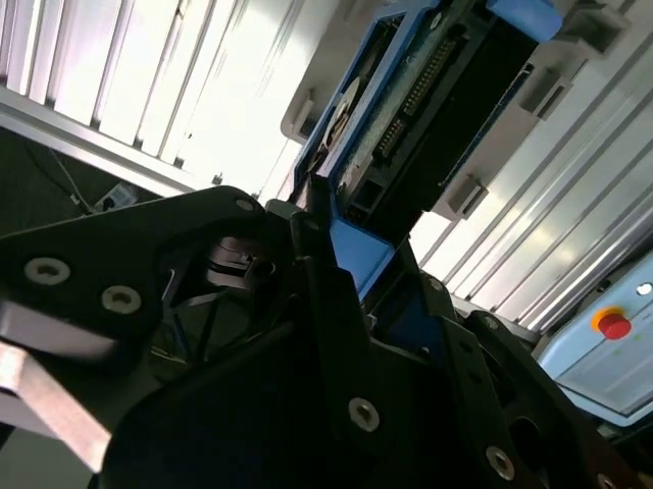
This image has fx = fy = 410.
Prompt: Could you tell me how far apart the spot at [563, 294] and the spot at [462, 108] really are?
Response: 46.1 centimetres.

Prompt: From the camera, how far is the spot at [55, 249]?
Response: 6.9 centimetres.

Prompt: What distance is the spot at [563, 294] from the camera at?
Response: 48.8 centimetres.

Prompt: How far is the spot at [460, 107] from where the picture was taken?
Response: 11.4 centimetres.

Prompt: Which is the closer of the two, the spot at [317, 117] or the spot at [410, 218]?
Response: The spot at [410, 218].

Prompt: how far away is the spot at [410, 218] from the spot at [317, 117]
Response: 26.1 centimetres.

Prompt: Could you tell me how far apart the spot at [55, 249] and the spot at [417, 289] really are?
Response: 9.3 centimetres.

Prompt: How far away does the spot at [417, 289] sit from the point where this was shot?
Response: 12.3 centimetres.

